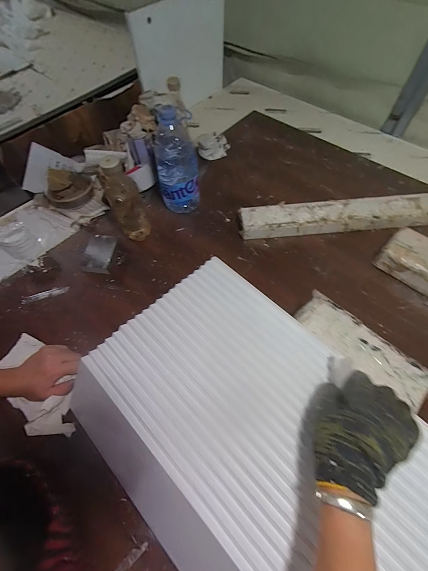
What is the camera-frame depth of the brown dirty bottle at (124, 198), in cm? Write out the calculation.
Edge pixels: (104, 158), (144, 239)
Actual size across the view: about 21.7 cm
Size in the image = sqrt((144 - 104)^2 + (239 - 158)^2) = 90 px
Focal length: about 260 px
Depth = focal length * actual size / size in the image = 260 * 21.7 / 90 = 62.7 cm
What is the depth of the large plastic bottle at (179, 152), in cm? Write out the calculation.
Edge pixels: (168, 105), (183, 213)
Actual size across the view: about 27.4 cm
Size in the image = sqrt((183 - 168)^2 + (213 - 105)^2) = 109 px
Depth = focal length * actual size / size in the image = 260 * 27.4 / 109 = 65.4 cm
